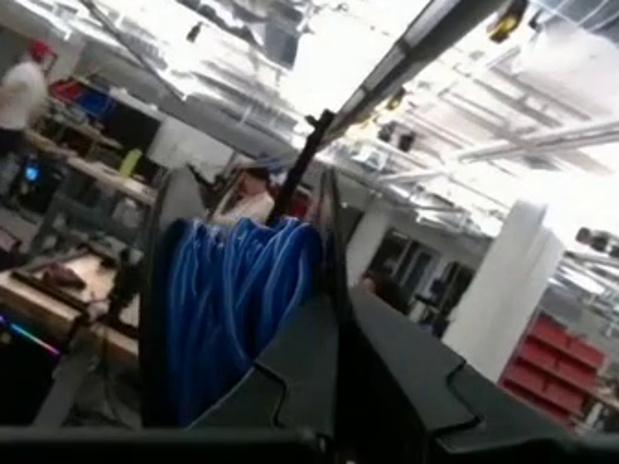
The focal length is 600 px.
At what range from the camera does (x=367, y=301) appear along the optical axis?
0.10 meters

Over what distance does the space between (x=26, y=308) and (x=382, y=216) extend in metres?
4.11

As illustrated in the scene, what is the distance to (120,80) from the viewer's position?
557.9 cm

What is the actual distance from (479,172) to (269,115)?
203.9 centimetres

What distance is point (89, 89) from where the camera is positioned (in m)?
5.51

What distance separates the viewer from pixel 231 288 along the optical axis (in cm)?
11.1

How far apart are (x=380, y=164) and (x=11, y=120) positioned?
3.41 meters

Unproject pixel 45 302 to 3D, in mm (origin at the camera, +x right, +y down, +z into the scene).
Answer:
(-896, 240, 1985)

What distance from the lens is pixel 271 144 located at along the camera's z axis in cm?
562.3

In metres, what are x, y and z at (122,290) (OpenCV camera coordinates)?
(-0.675, 0.208, 2.131)

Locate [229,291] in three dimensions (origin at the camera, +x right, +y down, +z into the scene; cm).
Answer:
(-1.5, 1.1, 11.0)

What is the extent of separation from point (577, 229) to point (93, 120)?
446.7 centimetres

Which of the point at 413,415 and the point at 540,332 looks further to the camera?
the point at 540,332

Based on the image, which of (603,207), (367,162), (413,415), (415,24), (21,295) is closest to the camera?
(413,415)

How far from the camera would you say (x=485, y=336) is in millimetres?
5288

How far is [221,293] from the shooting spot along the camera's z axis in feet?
0.36

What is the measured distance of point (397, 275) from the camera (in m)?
5.55

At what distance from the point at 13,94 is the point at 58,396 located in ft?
13.16

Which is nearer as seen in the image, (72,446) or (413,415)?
(72,446)

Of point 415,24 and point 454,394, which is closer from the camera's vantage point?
point 454,394

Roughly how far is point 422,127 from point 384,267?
137.1cm

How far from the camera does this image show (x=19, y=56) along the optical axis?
208.76 inches

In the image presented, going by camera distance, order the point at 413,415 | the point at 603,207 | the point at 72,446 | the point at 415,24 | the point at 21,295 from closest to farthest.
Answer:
the point at 72,446 → the point at 413,415 → the point at 21,295 → the point at 415,24 → the point at 603,207
